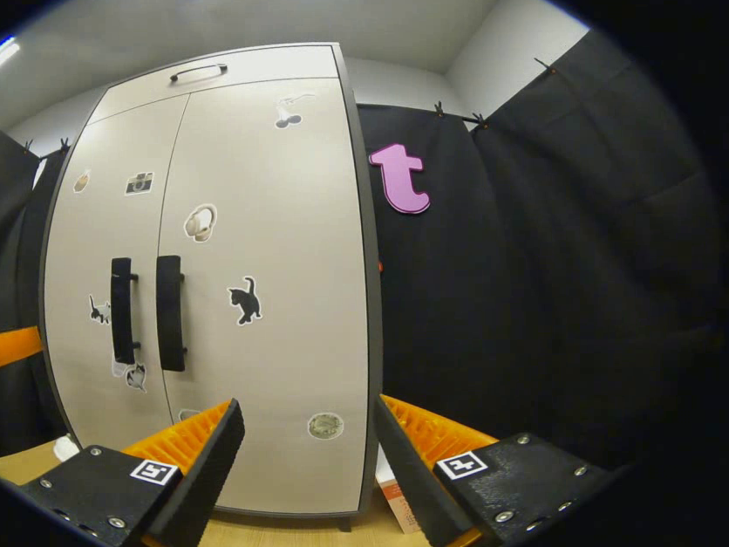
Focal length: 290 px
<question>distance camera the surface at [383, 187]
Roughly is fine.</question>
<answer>The camera is 33 inches from the surface at [383, 187].</answer>
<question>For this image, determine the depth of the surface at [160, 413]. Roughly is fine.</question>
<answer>The camera is 10 inches from the surface at [160, 413].</answer>
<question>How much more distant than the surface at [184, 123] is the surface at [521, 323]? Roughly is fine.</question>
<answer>Approximately 19 inches.</answer>
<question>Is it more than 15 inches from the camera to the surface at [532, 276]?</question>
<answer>Yes.</answer>
